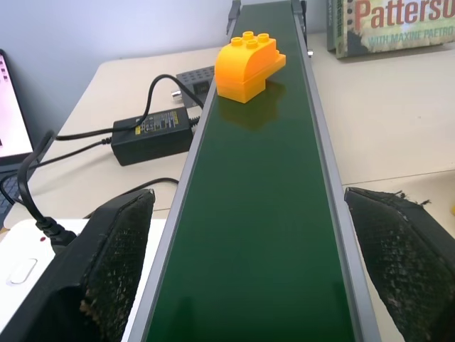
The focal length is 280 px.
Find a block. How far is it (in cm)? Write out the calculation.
Position in the image: (249, 65)
Opposite edges: (218, 94), (273, 38)
Apparent size = sqrt((273 - 218)**2 + (94 - 38)**2) = 78 px
Real size ~ 6.5 cm
Depth = focal length * real size / apparent size = 280 * 6.5 / 78 = 23.3 cm
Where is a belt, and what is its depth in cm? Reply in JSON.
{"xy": [263, 214], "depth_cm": 14.8}
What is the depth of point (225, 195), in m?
0.162
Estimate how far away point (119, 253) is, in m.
0.070
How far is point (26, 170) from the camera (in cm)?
18.4
